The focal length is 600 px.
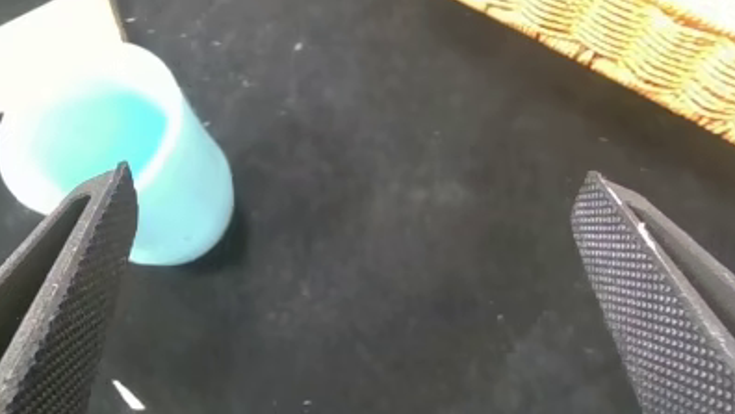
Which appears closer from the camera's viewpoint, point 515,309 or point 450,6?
point 515,309

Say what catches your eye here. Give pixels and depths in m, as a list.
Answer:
- mug (180,199): 0.250 m

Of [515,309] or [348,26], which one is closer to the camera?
[515,309]

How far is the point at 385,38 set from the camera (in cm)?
34.0

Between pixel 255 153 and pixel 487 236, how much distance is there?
0.421 ft

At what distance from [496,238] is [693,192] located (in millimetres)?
90

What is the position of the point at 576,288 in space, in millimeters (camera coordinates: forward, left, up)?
(278, -92, -37)

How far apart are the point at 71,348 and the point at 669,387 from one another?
93 millimetres

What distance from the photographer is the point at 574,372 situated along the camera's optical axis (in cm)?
26.4

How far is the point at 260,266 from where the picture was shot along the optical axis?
0.30 m

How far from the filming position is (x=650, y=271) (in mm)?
103

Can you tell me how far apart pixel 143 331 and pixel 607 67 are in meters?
0.27

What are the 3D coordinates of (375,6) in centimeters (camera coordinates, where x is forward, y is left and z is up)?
(35.0, -0.4, 11.5)

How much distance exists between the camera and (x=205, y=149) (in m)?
0.26

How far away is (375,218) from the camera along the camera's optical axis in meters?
0.30

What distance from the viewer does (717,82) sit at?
271 mm

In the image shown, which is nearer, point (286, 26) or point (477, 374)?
point (477, 374)

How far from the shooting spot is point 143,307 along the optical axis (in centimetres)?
29.8
